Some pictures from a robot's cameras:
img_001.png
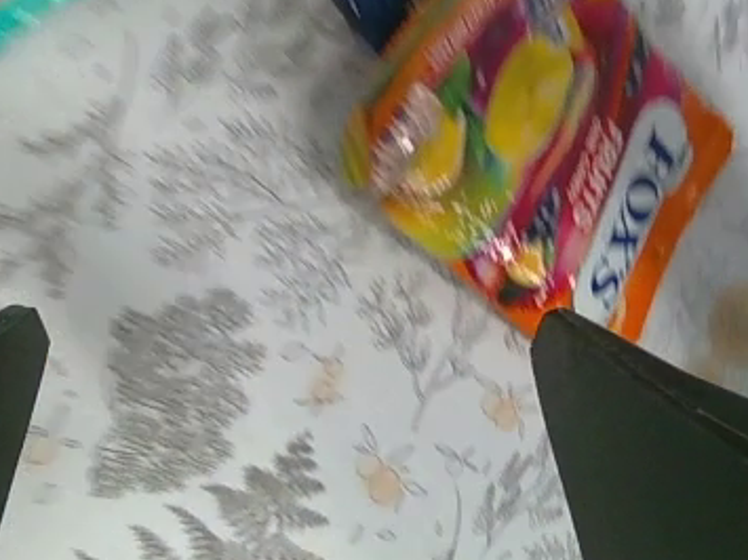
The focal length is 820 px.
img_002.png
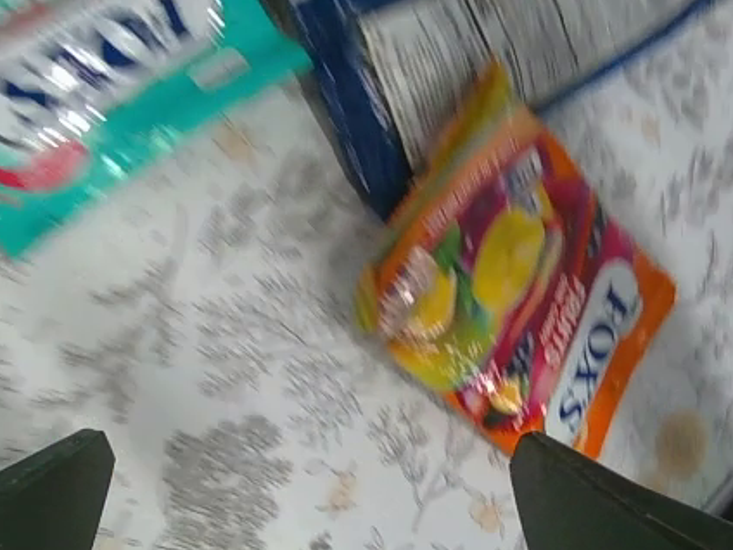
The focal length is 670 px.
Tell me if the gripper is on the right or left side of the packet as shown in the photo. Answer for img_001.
left
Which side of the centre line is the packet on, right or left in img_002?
right
